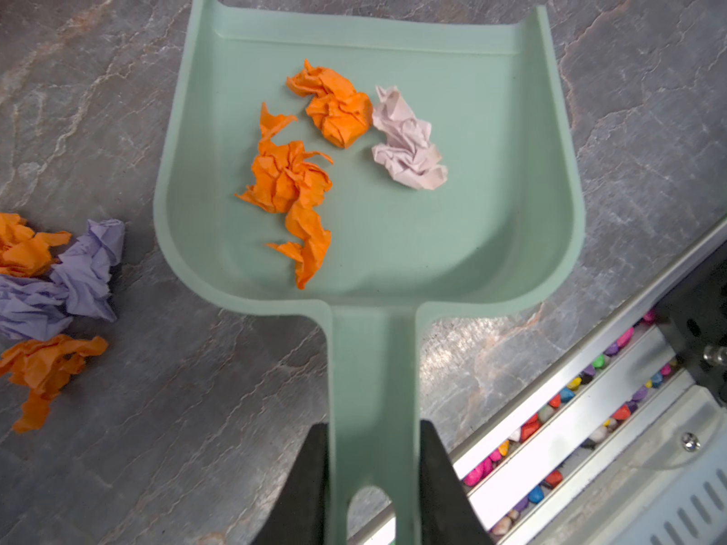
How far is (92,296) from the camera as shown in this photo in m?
0.147

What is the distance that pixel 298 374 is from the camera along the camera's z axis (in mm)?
165

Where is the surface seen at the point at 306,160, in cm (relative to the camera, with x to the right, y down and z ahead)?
(-2.4, -4.5, 13.0)

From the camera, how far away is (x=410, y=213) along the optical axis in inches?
5.13

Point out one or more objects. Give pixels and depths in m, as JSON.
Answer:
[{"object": "mint-green dustpan", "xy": [466, 236], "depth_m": 0.130}]

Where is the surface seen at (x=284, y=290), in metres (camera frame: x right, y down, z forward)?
(-0.031, 0.006, 0.121)

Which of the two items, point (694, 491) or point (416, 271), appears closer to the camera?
point (416, 271)

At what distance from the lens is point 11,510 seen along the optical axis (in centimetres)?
15.0

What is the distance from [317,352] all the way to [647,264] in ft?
0.671

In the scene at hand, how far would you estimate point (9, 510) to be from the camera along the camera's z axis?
150 mm

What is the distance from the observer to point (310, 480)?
0.230ft

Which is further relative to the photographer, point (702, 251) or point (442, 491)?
point (702, 251)

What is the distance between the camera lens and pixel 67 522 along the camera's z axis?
0.498 feet

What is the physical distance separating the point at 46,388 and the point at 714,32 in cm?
43.7

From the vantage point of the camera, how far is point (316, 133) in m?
0.132

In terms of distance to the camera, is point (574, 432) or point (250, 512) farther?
point (574, 432)

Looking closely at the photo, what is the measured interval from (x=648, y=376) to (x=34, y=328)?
0.325 meters
